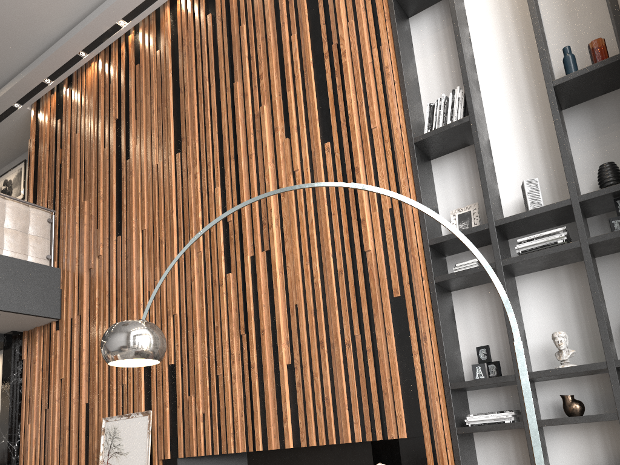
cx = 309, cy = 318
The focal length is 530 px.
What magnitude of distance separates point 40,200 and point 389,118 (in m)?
4.77

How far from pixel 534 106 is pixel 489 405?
2.17 meters

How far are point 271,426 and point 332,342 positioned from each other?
823 millimetres

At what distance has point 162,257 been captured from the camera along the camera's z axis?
5.13 metres

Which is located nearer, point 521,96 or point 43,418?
point 521,96

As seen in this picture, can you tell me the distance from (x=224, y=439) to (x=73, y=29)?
5.00 m

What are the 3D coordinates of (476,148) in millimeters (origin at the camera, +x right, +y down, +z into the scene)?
(1151, -1182, 3669)

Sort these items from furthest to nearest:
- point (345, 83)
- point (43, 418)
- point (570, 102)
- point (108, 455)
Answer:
1. point (43, 418)
2. point (108, 455)
3. point (345, 83)
4. point (570, 102)

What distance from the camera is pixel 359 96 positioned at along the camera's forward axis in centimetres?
408

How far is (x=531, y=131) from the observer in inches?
150

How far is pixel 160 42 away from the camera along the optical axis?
5712mm

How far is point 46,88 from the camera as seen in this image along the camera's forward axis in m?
6.80

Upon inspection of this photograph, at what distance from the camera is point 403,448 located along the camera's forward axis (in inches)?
138

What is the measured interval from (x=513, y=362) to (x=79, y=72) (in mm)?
6209

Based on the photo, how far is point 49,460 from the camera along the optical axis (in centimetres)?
570

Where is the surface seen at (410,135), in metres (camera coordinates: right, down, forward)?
(0.76, -1.37, 3.98)

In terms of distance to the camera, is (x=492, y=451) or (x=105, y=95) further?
(x=105, y=95)

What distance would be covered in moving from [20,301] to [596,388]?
5455 millimetres

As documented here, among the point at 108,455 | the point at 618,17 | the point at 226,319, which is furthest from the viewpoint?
the point at 108,455

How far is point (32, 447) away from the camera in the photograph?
19.4 feet

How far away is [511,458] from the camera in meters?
3.57

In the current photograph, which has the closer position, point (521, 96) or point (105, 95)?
point (521, 96)

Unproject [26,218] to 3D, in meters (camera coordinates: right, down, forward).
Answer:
(-3.20, -1.13, 6.00)
